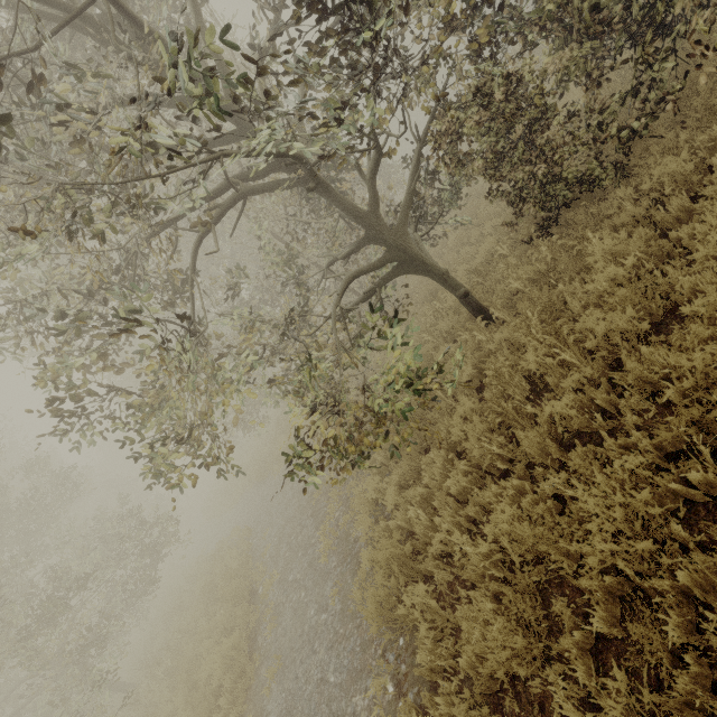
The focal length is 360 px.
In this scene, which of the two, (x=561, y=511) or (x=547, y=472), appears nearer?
(x=561, y=511)

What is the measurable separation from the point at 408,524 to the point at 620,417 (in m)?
3.15

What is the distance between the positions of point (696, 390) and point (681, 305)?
1.04m

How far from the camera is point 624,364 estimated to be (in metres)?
3.76

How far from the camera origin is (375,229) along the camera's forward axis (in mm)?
6086

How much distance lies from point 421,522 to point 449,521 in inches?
18.7

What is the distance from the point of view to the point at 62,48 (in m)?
4.05

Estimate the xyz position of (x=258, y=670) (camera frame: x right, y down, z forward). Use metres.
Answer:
(-1.96, 6.09, 6.99)

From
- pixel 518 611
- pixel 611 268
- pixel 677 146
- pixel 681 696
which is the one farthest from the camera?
pixel 677 146

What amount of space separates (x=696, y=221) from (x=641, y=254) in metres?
0.61

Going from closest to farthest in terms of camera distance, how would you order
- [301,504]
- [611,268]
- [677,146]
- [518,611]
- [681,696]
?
[681,696] → [518,611] → [611,268] → [677,146] → [301,504]

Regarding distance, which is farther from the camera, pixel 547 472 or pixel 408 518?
pixel 408 518

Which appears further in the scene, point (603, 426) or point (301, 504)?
point (301, 504)

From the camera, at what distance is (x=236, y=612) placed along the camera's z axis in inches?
341

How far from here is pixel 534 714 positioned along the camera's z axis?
2865 millimetres

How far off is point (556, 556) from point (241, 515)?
52.5ft

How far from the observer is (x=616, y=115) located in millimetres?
5219

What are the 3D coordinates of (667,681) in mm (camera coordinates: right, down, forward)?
(1883, 1972, 2188)

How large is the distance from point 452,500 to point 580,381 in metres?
2.11

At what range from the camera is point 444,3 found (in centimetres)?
304

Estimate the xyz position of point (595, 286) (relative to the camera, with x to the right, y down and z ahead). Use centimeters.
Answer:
(288, -88, 436)

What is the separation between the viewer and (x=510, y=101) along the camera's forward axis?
16.1ft

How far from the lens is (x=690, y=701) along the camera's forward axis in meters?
2.13
